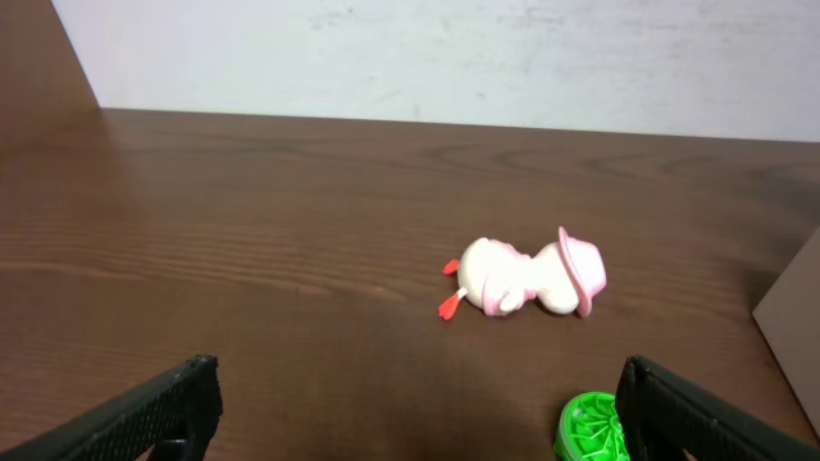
Q: If you convert top-origin pixel y to y-up coordinates using y' = height - y, which has the smaller y', the pink duck toy at <505, 277> or the green round toy at <591, 430>?
A: the green round toy
Q: If this photo were rotated 90 degrees counterclockwise, would the green round toy at <591, 430> end up nearer the top or bottom?
A: top
Q: Which of the green round toy at <591, 430> or the pink duck toy at <505, 277> leaves more empty space between itself and the bottom of the image?
A: the pink duck toy
